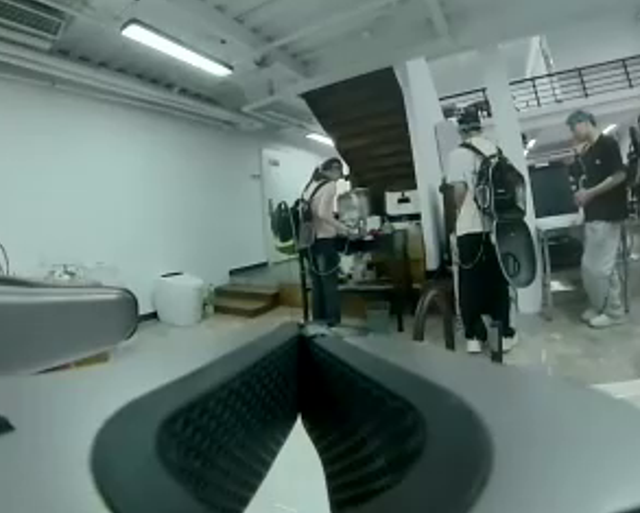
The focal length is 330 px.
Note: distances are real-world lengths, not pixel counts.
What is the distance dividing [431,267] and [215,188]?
2.925 metres

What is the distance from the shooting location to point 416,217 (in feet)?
12.953

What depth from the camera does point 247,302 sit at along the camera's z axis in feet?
12.461

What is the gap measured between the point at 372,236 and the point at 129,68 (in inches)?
123.46

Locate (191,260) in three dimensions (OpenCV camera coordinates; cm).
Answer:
(-159.3, 10.2, 399.8)

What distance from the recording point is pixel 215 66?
8.259ft

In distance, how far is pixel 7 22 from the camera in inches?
54.33

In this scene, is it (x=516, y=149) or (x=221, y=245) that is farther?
(x=221, y=245)

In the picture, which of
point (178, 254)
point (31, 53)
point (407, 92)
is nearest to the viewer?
point (31, 53)

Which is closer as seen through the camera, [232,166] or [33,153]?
[33,153]

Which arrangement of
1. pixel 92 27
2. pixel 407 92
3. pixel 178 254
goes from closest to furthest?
pixel 92 27
pixel 407 92
pixel 178 254

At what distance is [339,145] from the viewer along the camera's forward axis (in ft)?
15.210

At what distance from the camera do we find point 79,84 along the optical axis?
8.064 feet

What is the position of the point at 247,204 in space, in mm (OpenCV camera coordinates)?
(-1092, -767, 4873)

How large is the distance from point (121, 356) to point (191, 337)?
694 mm

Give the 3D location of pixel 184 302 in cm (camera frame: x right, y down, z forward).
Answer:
(-139.7, 52.4, 337.8)

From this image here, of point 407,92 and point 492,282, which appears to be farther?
point 407,92

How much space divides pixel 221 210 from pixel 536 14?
4.390m

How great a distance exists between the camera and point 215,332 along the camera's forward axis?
3189 millimetres

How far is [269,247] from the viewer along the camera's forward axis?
5313 millimetres

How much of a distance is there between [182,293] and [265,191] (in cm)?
233.6

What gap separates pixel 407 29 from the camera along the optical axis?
8.927ft

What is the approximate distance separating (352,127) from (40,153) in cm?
378.1
